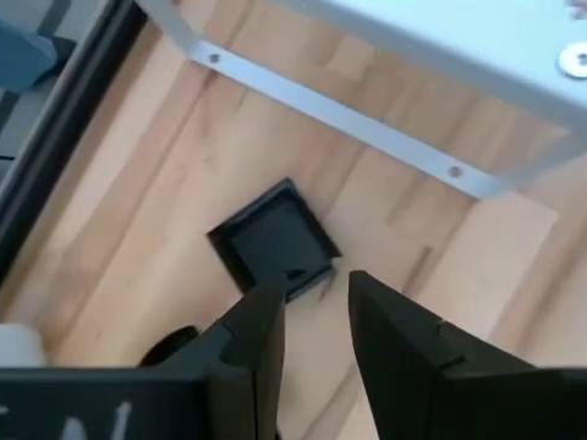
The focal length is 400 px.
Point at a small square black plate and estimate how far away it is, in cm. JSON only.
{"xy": [274, 245], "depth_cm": 24.2}
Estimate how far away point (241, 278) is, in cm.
23.9
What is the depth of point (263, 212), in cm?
24.4
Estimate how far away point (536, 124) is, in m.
0.218
